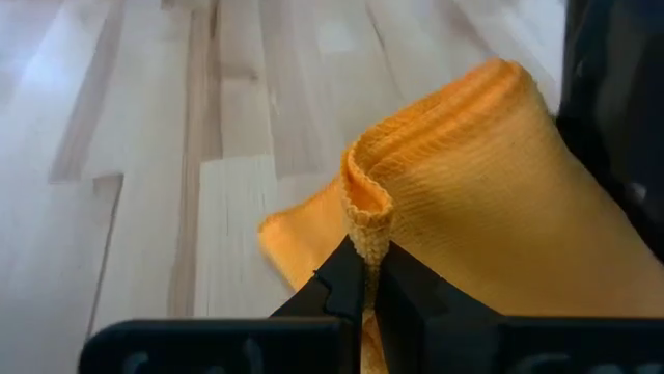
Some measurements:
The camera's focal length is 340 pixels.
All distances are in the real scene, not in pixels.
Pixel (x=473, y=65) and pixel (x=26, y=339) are 30.5 cm apart.
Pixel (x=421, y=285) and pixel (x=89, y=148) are 22.2 cm apart.
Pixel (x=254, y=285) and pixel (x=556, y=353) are 13.9 cm apart.
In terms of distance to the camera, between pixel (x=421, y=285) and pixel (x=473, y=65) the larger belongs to pixel (x=473, y=65).
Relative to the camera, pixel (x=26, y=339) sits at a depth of 14.4 cm.
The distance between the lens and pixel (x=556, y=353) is 3.5 cm.
